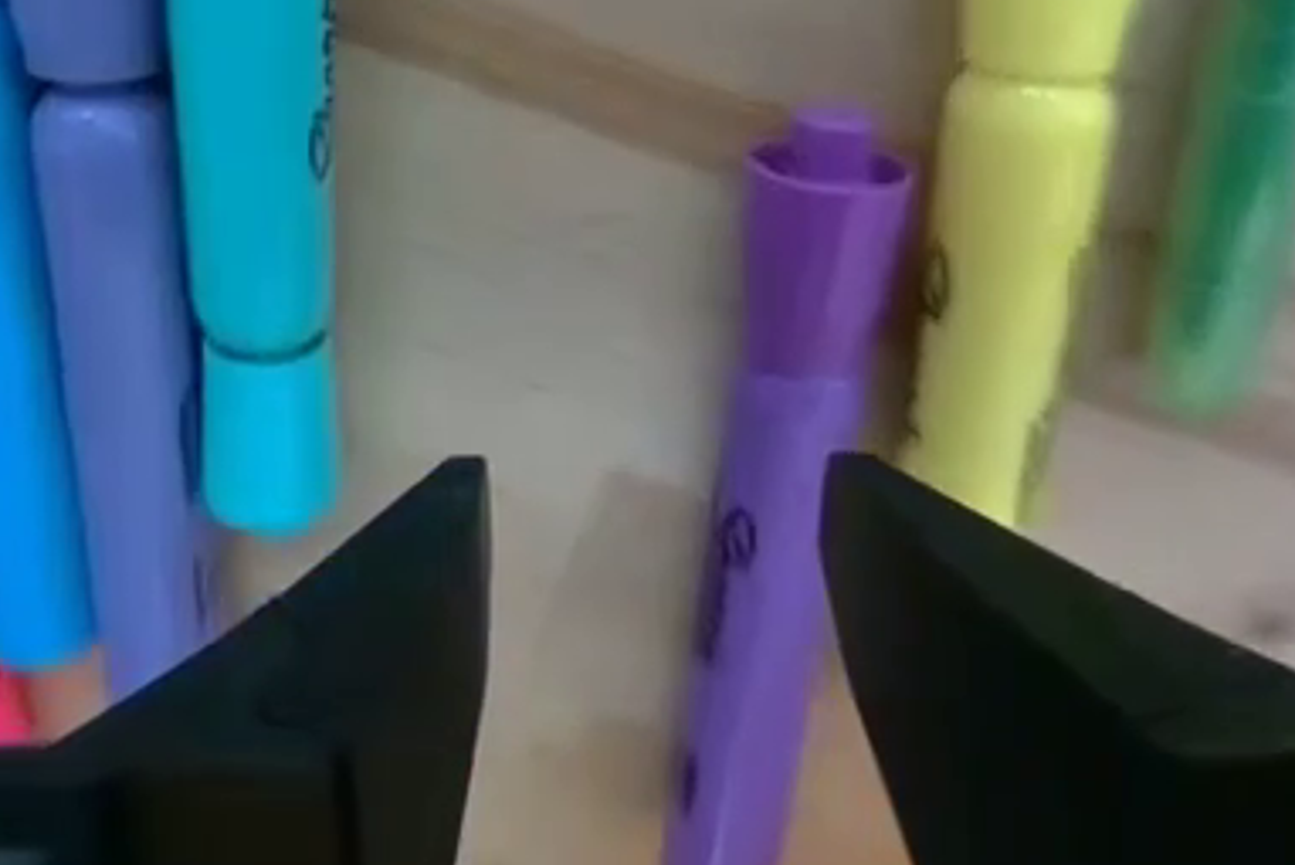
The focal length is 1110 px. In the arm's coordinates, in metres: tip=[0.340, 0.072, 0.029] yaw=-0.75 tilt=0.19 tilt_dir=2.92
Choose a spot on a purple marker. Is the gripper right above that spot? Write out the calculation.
Purple marker: pixel (771, 520)
Where the gripper would land: (702, 354)
Offset right in the image: about 0.010 m
Offset up in the image: about -0.017 m
Image right, in the arm's axes = (cos(yaw), sin(yaw)) = (cos(-0.75), sin(-0.75)) = (0.732, -0.682)
Image up, in the arm's axes = (-sin(yaw), cos(yaw)) = (0.682, 0.732)
Move = offset right * image right + offset up * image up = 0.010 * (0.732, -0.682) + (-0.017) * (0.682, 0.732) = (-0.004, -0.019) m
New position = tip + move = (0.340, 0.072) + (-0.004, -0.019) = (0.336, 0.053) m
Length of the move = sqrt((-0.004)^2 + (-0.019)^2) = 0.019 m
Lined up (within 0.02 m)? 0.019 < 0.02, so yes
